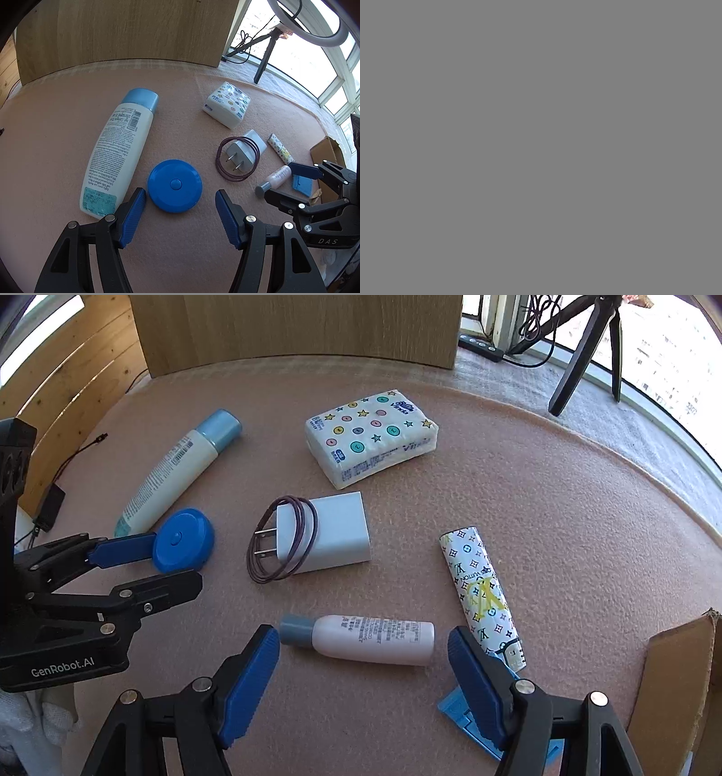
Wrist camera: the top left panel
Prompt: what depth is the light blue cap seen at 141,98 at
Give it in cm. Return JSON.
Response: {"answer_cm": 13.7}

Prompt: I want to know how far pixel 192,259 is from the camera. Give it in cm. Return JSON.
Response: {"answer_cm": 10.2}

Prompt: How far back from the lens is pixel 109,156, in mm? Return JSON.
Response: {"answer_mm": 105}

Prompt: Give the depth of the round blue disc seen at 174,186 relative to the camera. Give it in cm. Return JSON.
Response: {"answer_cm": 11.8}

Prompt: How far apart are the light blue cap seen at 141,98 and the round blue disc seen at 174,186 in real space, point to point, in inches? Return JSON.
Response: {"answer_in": 3.8}

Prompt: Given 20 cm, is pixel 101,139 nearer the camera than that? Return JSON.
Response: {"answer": true}

